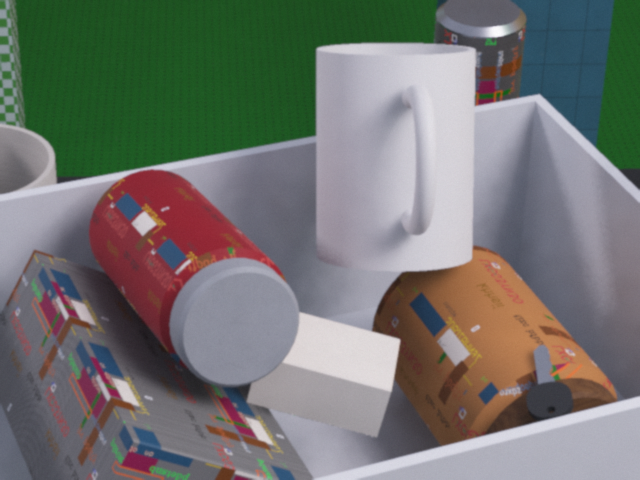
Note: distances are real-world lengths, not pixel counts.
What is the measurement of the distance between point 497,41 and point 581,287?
0.510 feet

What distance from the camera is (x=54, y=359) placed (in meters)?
0.810

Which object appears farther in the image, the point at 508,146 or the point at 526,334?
the point at 508,146

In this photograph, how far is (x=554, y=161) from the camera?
0.972 meters

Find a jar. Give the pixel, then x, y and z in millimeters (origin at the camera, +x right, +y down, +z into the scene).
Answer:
(194, 278), at (-55, 17, 772)

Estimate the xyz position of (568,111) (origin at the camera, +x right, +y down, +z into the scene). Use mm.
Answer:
(329, -170, 2351)

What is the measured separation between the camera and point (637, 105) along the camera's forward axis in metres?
3.174

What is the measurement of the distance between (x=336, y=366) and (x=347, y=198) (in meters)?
0.087

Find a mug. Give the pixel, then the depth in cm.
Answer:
(395, 155), 84.3 cm

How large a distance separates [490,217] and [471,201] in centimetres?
13.9

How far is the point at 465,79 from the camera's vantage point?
85.4 centimetres

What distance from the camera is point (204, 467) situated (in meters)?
0.747

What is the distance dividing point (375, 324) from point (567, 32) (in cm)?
143.0

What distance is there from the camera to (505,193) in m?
1.007

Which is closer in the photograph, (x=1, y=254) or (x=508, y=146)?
(x=1, y=254)

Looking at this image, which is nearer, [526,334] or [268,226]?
[526,334]

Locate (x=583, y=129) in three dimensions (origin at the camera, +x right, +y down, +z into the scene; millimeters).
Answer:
(351, -147, 2368)

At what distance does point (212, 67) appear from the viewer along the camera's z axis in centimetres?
326.1

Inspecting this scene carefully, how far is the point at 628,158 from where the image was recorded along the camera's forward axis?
9.904 feet
